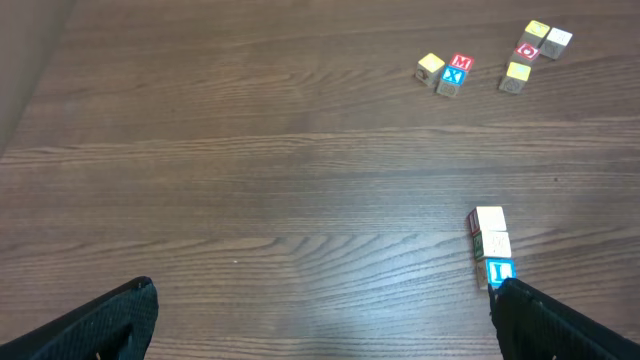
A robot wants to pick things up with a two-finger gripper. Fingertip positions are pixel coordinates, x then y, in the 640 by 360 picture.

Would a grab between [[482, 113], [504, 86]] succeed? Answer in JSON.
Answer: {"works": false, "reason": "finger_hits_object"}

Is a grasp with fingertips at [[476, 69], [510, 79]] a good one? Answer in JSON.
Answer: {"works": false, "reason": "finger_hits_object"}

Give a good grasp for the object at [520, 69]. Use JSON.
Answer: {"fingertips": [[493, 77], [528, 87]]}

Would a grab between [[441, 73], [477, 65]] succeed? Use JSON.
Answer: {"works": false, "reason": "blocked"}

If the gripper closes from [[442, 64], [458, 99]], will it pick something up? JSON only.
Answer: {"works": true}

